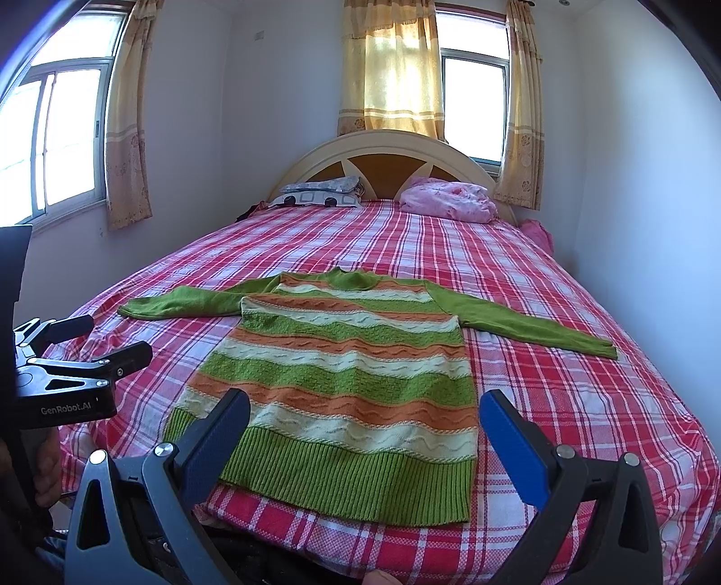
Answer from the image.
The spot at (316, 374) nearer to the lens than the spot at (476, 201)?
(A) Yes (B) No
(A) Yes

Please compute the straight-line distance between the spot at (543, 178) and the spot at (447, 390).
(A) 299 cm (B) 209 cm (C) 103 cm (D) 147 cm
(B) 209 cm

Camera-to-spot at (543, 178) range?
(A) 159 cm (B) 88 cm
(A) 159 cm

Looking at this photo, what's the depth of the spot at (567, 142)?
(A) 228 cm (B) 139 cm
(B) 139 cm

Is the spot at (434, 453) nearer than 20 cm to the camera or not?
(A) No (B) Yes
(A) No

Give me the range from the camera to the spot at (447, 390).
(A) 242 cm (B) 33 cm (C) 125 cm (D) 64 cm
(B) 33 cm

